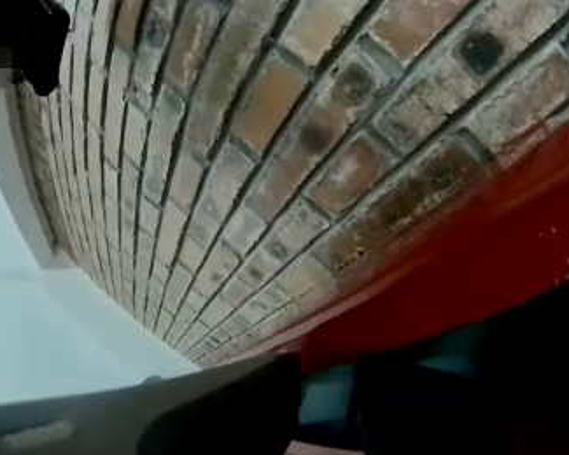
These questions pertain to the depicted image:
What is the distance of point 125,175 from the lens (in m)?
0.489

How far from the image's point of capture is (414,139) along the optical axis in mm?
219

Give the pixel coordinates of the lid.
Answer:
(538, 212)

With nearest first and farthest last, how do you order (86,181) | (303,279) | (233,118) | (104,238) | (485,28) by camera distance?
1. (485,28)
2. (233,118)
3. (303,279)
4. (86,181)
5. (104,238)

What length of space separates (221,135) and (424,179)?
0.805 ft

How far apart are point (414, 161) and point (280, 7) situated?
0.195 metres

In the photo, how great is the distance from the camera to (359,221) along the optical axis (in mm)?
303

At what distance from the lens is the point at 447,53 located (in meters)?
0.164

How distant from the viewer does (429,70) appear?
7.05 inches

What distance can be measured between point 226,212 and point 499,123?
14.38 inches

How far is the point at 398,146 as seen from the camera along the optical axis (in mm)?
231

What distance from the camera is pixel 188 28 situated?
0.841ft

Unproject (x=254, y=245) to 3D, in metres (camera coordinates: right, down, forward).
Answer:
(-0.048, 0.029, 0.424)

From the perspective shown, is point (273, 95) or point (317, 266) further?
point (317, 266)

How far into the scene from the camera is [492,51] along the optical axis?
0.144 metres

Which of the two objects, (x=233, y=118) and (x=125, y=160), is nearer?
(x=233, y=118)

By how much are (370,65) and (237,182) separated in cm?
22.4

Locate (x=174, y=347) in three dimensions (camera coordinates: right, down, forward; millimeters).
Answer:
(-551, 578, 1209)
